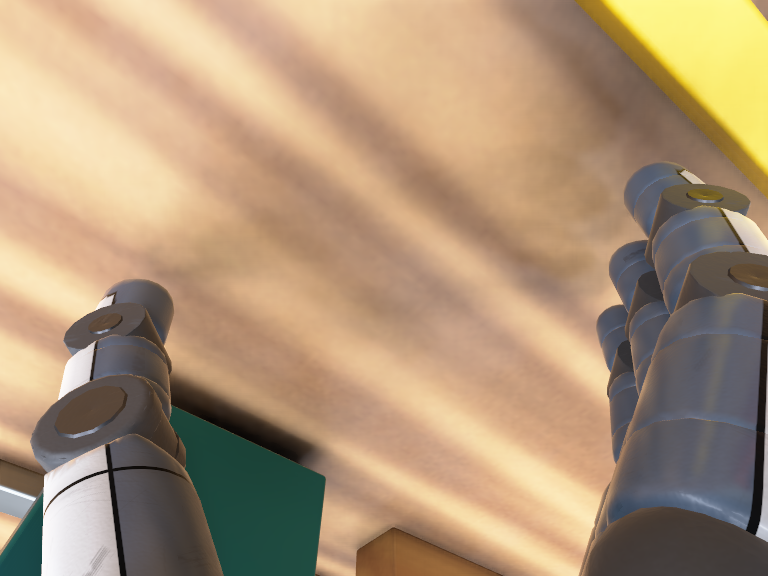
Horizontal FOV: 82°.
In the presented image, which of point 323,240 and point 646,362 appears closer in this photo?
point 646,362

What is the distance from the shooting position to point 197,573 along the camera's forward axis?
0.063 m

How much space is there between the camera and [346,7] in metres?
0.117

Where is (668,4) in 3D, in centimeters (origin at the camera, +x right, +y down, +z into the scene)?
(6.4, -6.4, 10.0)

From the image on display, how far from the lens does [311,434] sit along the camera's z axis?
21.2 cm

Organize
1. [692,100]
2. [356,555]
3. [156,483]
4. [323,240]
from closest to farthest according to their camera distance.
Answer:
1. [156,483]
2. [692,100]
3. [323,240]
4. [356,555]

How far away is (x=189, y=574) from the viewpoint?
6.2 cm

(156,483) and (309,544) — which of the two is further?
(309,544)

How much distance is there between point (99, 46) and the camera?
12.1cm

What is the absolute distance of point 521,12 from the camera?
0.385 ft

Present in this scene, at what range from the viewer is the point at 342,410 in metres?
0.203

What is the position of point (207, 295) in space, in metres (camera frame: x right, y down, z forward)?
(-0.067, 0.003, 0.167)

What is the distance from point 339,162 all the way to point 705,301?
0.105 meters

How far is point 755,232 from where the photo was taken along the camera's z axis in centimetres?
8.2

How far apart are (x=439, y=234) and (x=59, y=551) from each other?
125 mm

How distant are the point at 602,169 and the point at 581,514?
0.673 feet

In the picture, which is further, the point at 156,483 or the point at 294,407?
the point at 294,407

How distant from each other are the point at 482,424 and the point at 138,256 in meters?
0.162

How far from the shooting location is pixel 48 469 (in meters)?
0.080

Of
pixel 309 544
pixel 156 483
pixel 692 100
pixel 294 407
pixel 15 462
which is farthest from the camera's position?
pixel 15 462

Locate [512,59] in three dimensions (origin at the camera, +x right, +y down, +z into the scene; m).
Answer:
(0.036, -0.064, 0.124)

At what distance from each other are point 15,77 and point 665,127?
0.623 ft

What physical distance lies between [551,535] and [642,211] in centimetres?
23.2
